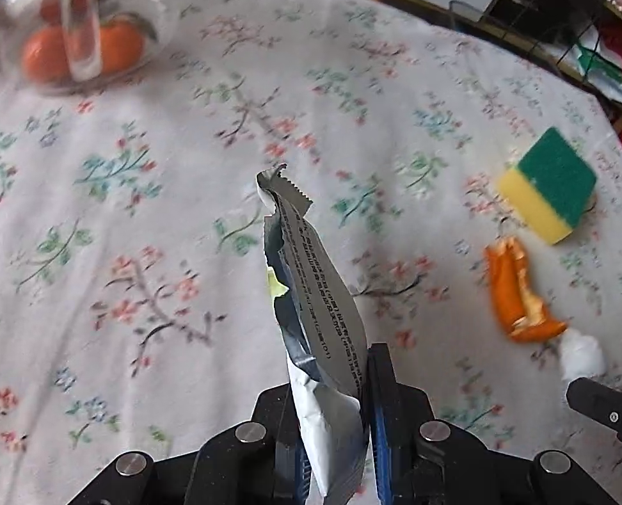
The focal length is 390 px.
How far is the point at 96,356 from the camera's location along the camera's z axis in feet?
0.46

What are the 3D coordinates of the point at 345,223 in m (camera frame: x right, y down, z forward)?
(0.018, -0.015, 0.198)

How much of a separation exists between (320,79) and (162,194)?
0.437 feet

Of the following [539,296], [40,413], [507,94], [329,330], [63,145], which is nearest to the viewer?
[329,330]

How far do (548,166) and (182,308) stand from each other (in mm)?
247

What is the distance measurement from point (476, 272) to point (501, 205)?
64 mm

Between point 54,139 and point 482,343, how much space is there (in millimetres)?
258

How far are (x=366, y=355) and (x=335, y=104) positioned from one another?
0.18 m

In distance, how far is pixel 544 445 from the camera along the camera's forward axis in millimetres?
172

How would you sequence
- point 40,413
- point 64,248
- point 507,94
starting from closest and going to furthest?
point 40,413, point 64,248, point 507,94

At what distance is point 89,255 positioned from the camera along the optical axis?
0.16 metres

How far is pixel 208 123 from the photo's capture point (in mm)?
205

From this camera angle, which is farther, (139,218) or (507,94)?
(507,94)

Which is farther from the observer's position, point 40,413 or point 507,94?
point 507,94

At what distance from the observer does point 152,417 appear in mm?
136

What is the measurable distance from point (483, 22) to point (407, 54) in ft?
1.84

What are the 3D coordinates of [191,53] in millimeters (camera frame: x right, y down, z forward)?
(-82, -131, 228)

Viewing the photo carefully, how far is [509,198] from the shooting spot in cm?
24.3

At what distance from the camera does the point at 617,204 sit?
0.30 metres

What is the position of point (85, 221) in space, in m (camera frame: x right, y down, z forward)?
(-0.107, -0.014, 0.163)

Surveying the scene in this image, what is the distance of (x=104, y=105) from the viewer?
0.635ft

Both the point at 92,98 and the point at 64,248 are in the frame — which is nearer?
the point at 64,248

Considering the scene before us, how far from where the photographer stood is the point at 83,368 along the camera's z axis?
13.6 cm
